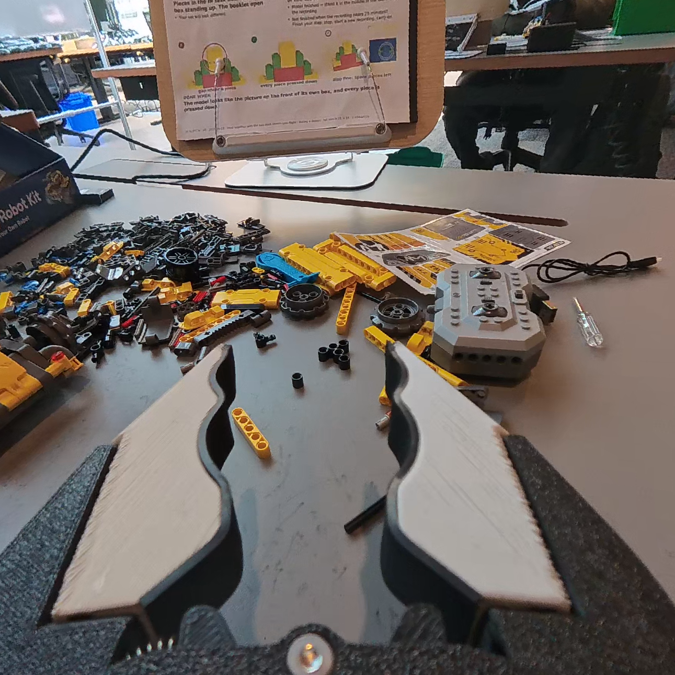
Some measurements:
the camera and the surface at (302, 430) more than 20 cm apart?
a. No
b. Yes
b
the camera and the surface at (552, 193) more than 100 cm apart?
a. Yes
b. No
b
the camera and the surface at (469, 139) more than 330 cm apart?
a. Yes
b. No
b
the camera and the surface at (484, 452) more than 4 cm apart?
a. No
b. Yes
b
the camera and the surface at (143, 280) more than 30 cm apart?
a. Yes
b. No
a
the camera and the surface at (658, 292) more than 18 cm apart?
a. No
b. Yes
b
